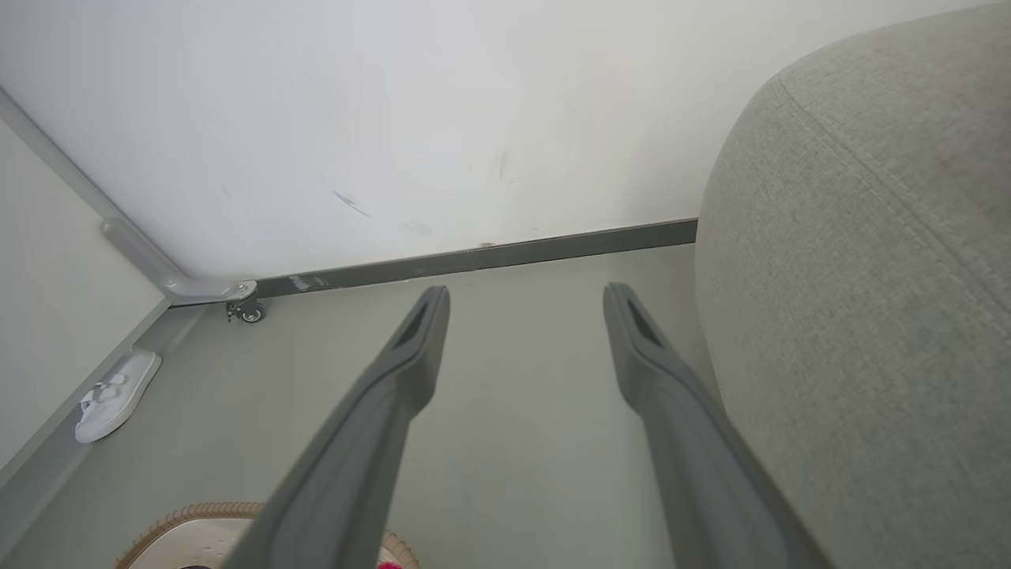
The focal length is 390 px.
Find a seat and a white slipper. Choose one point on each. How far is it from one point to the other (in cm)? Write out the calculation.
Seat: at (868, 277), depth ≈ 14.6 cm
White slipper: at (116, 396), depth ≈ 64.2 cm
Difference in the image plane ≈ 82.1 cm
Depth difference = 64.2 - 14.6 = 49.6 cm
Straight-line distance = √(difference in the image plane² + depth difference²) = √(82.1² + 49.6²) = 95.9 cm
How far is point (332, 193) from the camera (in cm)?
60.4
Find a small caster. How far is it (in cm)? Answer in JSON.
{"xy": [249, 310], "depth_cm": 73.1}
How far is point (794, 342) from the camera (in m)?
0.183
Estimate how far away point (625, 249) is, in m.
0.620
